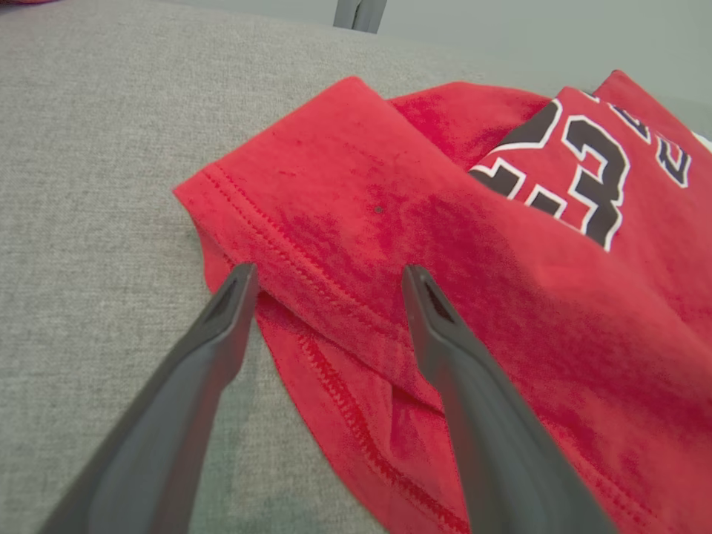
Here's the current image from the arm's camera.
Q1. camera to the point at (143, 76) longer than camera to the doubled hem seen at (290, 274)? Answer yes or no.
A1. yes

